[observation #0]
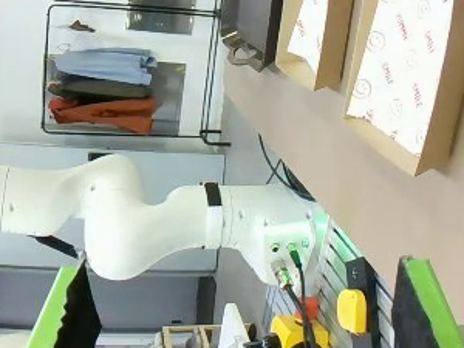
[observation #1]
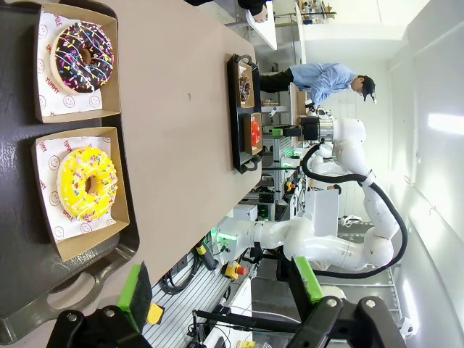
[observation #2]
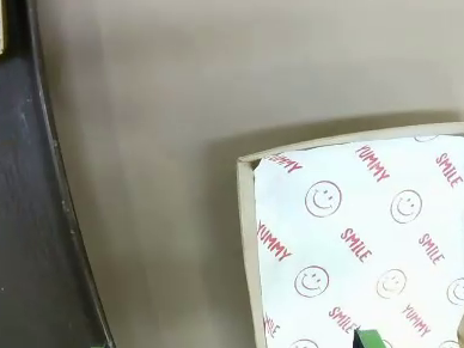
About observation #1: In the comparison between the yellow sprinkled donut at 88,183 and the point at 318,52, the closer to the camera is the yellow sprinkled donut at 88,183.
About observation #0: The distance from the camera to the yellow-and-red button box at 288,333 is 0.92 meters.
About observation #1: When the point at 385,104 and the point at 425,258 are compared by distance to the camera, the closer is the point at 425,258.
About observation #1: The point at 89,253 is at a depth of 0.32 meters.
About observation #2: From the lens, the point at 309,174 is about 0.19 meters away.
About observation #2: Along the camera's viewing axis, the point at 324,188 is 0.20 meters out.
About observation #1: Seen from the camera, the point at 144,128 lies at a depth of 0.44 meters.
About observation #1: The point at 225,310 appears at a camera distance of 1.09 meters.
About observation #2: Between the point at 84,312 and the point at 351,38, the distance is 0.18 meters.
